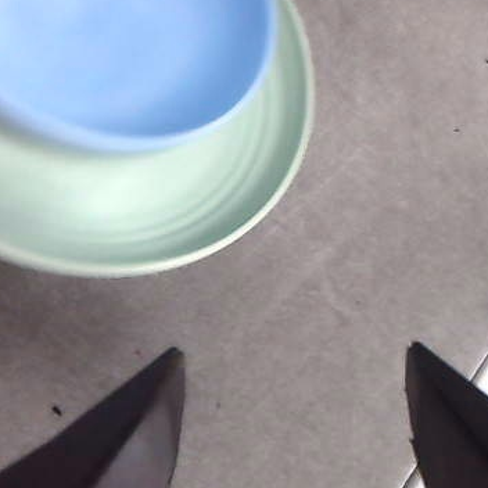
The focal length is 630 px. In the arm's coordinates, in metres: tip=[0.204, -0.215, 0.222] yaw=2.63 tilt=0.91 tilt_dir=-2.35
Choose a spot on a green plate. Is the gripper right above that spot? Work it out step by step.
Green plate: pixel (54, 208)
Going straight down, the gripper lands at: (159, 481)
Gap right in the picture ≈ -0.063 m
Gap up in the picture ≈ 0.098 m
Picture right, in the arm's axes = (cos(yaw), sin(yaw)) = (cos(2.63), sin(2.63)) = (-0.872, 0.490)
Picture up, in the arm's axes = (-sin(yaw), cos(yaw)) = (-0.490, -0.872)
Move = gap right × picture right + gap up × picture up = -0.063 × (-0.872, 0.490) + 0.098 × (-0.490, -0.872) = (0.007, -0.116) m
Goal = tip + move = (0.204, -0.215) + (0.007, -0.116) = (0.211, -0.331) m
Length of the move = √(0.007² + (-0.116)²) = 0.116 m
Lined up (within 0.02 m)? 0.116 ≥ 0.02, so no
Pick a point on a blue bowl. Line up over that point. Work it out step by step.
Blue bowl: pixel (100, 10)
Going straight down, the gripper lands at: (159, 481)
Gap right in the picture ≈ -0.059 m
Gap up in the picture ≈ 0.184 m
Picture right, in the arm's axes = (cos(yaw), sin(yaw)) = (cos(2.63), sin(2.63)) = (-0.872, 0.490)
Picture up, in the arm's axes = (-sin(yaw), cos(yaw)) = (-0.490, -0.872)
Move = gap right × picture right + gap up × picture up = -0.059 × (-0.872, 0.490) + 0.184 × (-0.490, -0.872) = (-0.039, -0.189) m
Goal = tip + move = (0.204, -0.215) + (-0.039, -0.189) = (0.165, -0.404) m
Length of the move = √((-0.039)² + (-0.189)²) = 0.193 m
Lined up before the move (within 0.02 m)? 0.193 ≥ 0.02, so no
